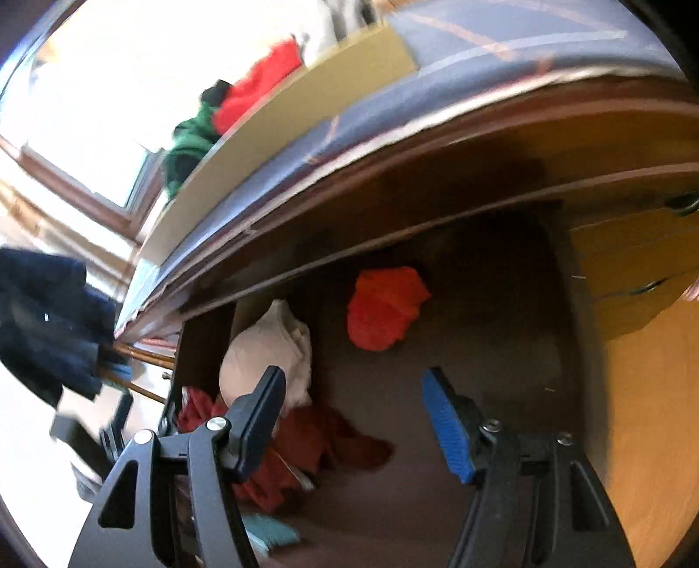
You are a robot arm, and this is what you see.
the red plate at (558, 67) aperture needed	no red plate in this image
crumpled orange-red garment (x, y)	(384, 306)
